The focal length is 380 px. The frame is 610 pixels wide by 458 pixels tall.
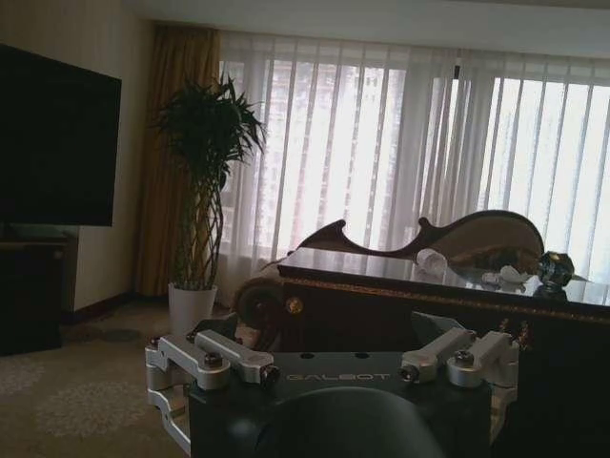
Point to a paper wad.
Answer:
(431, 260)

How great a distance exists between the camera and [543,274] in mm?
1091

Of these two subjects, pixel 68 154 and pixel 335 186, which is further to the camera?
pixel 335 186

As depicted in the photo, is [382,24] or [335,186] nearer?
[382,24]

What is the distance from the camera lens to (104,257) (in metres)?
2.731

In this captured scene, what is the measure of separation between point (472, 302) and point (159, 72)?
2.998 metres

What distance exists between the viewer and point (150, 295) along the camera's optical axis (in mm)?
3098

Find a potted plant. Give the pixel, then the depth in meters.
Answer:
(202, 191), 2.537 meters

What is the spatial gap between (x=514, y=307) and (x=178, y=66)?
297.9 centimetres

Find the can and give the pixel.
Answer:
(555,268)

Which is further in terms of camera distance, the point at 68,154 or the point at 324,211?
the point at 324,211

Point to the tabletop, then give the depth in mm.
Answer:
[438, 279], 967 mm

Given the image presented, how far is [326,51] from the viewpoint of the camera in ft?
9.948

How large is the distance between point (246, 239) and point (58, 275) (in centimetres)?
143.2

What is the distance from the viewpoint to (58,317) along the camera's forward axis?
6.946ft

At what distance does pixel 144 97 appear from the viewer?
9.758 feet

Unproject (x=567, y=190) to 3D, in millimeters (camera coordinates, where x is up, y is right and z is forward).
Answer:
(334, 2068, 2961)

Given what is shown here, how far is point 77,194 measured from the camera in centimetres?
219.3

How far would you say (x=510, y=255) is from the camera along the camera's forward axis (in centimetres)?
220.5

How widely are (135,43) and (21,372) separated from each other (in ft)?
7.524

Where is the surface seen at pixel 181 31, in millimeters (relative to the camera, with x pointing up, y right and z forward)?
(1600, -994, 2970)
